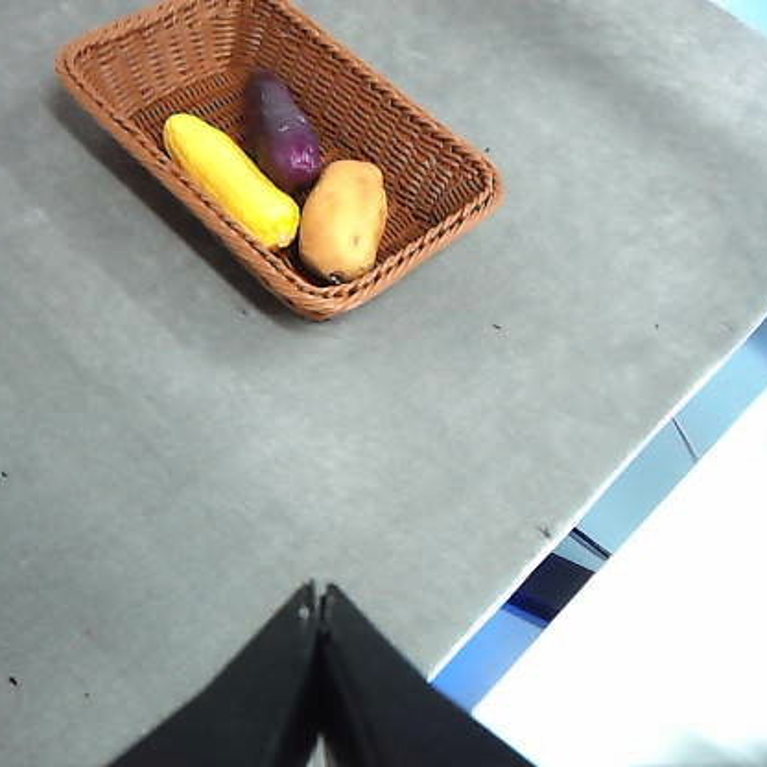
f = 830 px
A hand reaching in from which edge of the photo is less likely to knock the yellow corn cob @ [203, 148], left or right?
Right
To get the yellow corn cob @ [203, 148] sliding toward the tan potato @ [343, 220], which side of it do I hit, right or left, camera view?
Left
